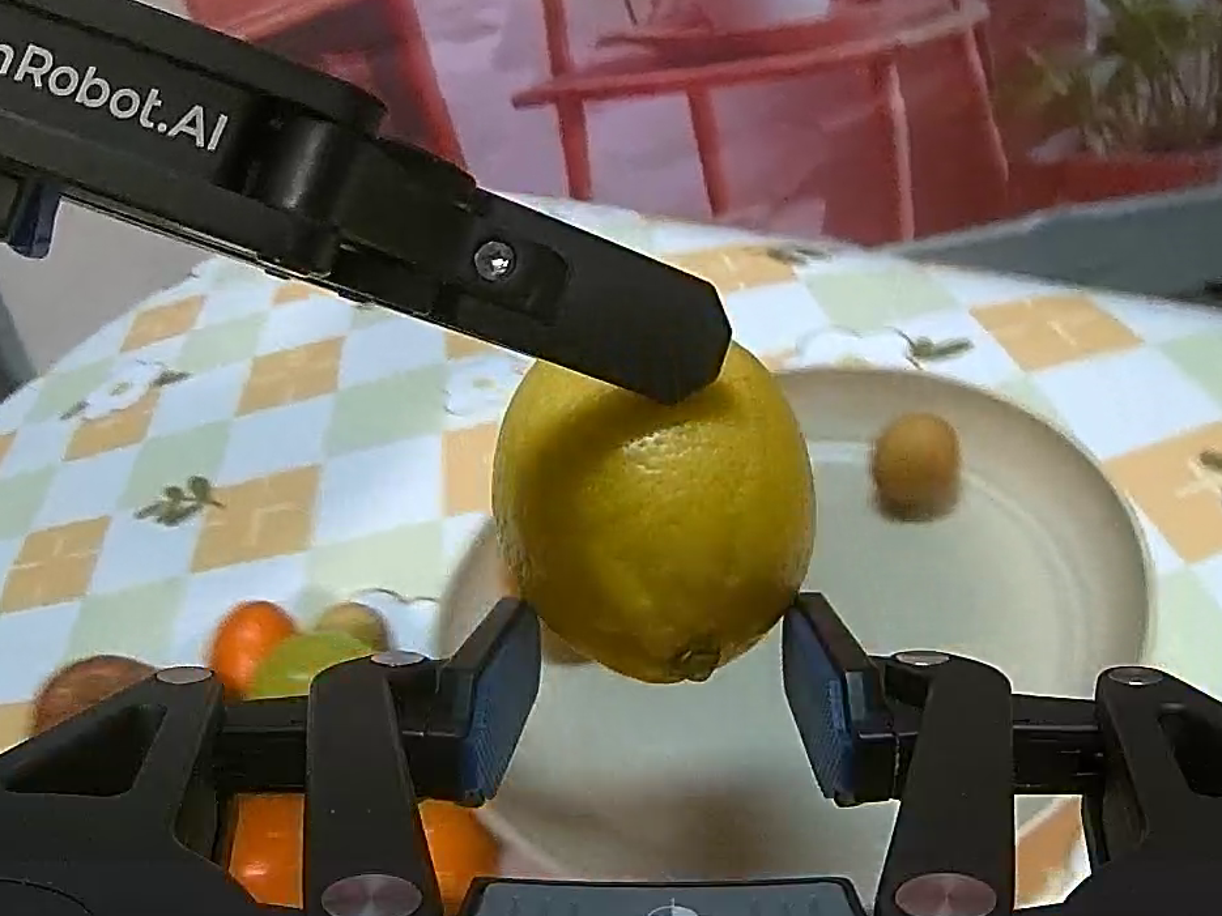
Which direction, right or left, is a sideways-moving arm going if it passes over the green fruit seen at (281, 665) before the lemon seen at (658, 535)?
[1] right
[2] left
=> 1
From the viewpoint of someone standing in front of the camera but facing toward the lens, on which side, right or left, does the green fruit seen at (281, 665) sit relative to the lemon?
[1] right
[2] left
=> 1
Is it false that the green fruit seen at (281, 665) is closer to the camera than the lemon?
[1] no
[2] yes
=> 2
